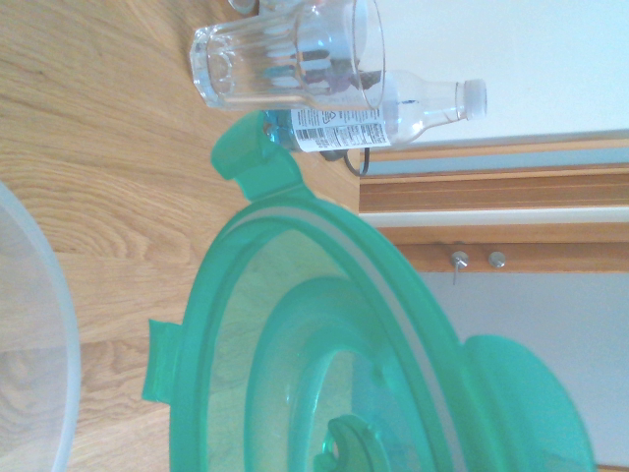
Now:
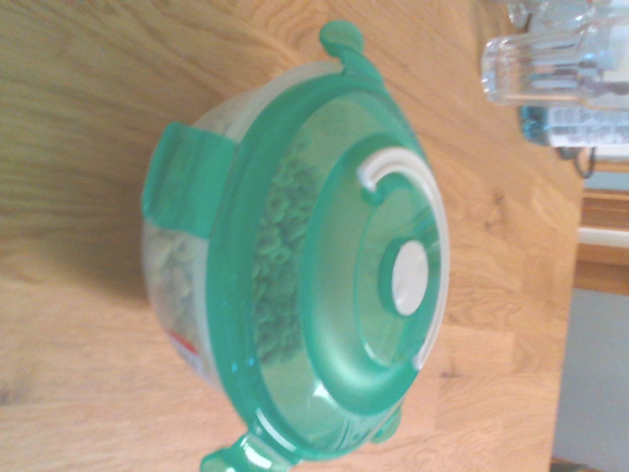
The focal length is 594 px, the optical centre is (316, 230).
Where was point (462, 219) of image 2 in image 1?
[190, 260]
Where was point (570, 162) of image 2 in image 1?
[339, 162]
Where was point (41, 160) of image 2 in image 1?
out of view
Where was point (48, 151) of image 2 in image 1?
out of view
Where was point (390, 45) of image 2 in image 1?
[0, 44]
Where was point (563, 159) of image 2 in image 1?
[329, 161]
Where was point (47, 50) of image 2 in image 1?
out of view
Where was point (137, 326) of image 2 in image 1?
out of view
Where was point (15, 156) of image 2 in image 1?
out of view
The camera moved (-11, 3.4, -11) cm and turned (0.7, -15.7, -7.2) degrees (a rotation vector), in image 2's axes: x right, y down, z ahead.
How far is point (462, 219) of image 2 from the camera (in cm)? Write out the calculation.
Match in image 1: (190, 260)
Lens distortion: small
Corrected for the turn = (190, 260) rotated by (-0.7, 15.7, 7.2) degrees = (351, 261)
Disparity in x = 351 − 462 = -111 px
Pixels from centre = 351 − 316 = 35 px
Depth = (focal length × move right − pixels from centre × move ahead) ÷ disparity = (594 × (-11) − 35 × (-11)) ÷ (-111) = (-6534 − (-385)) ÷ (-111) = -6149 ÷ (-111) = 55.4 cm
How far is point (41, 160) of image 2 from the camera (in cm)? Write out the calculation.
Match in image 1: out of view, so can't triangulate
Depth by eye ≈ 23.6 cm
